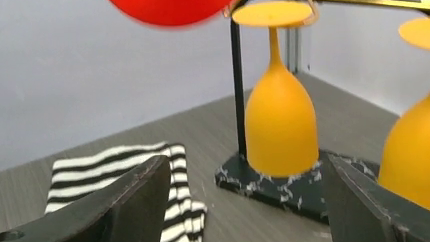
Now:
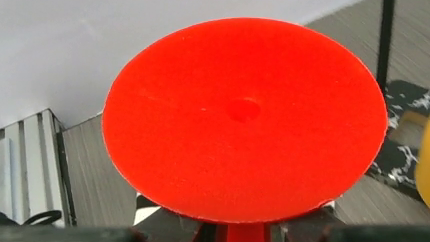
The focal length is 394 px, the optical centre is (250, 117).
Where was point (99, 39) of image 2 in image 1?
[27, 104]
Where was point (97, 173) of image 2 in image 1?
[9, 205]
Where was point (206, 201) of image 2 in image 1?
moved
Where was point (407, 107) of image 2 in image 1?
hidden
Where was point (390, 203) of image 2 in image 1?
[249, 207]
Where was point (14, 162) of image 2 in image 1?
out of view
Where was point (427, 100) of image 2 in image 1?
hidden
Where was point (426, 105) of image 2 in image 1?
hidden
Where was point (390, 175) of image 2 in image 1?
[248, 186]
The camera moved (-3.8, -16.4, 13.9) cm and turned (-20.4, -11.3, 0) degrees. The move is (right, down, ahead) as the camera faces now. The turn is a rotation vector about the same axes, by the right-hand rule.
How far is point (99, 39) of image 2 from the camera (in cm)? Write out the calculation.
Same point in image 1: (27, 104)
Lens distortion: small
Corrected for the turn = (27, 104) rotated by (20.4, 11.3, 0) degrees = (109, -37)
Shift in y = -37 - 39 = -76 px
Pixels from centre = -37 - 117 = -154 px
Depth = (focal length · move down - pixels from centre · move ahead) / shift = (394 · (-16.4) - (-154) · 13.9) / (-76) = (-6461.6 - (-2140.6)) / (-76) = -4321 / (-76) = 56.9 cm
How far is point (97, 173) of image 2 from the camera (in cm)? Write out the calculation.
Same point in image 1: (9, 205)
Lens distortion: small
Corrected for the turn = (9, 205) rotated by (20.4, 11.3, 0) degrees = (108, 61)
Shift in y = 61 - 173 = -112 px
Pixels from centre = 61 - 117 = -56 px
Depth = (focal length · move down - pixels from centre · move ahead) / shift = (394 · (-16.4) - (-56) · 13.9) / (-112) = (-6461.6 - (-778.4)) / (-112) = -5683.2 / (-112) = 50.7 cm
